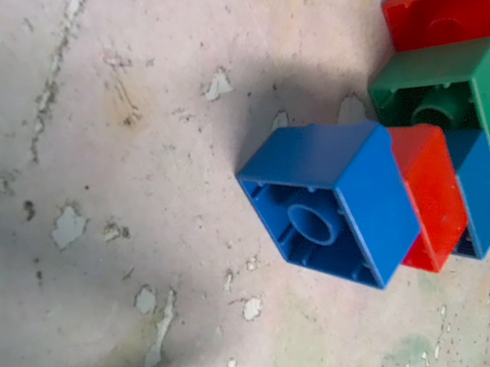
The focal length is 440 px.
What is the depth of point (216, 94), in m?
0.11
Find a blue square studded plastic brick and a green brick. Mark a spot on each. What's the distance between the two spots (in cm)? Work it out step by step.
Blue square studded plastic brick: pixel (323, 183), depth ≈ 9.5 cm
Green brick: pixel (447, 84), depth ≈ 12.4 cm
Gap in the image plane ≈ 5.0 cm
Depth gap = 12.4 - 9.5 = 2.9 cm
Total distance = sqrt(gap in the image plane^2 + depth gap^2) = sqrt(5.0^2 + 2.9^2) = 5.8 cm
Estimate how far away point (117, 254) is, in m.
0.10
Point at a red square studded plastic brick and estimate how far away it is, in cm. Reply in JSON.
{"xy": [456, 1], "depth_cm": 12.4}
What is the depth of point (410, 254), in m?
0.12
